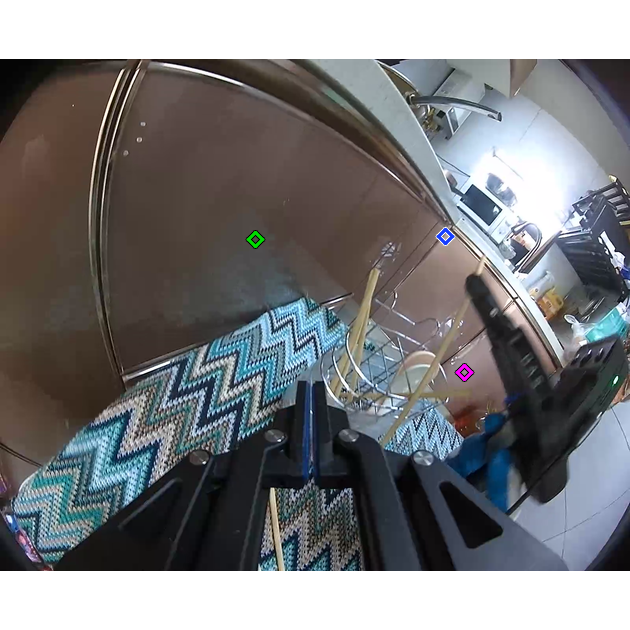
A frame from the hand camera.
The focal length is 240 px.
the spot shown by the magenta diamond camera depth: 1.03 metres
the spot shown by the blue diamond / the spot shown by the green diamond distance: 1.02 metres
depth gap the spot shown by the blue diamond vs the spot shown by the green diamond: 0.70 metres
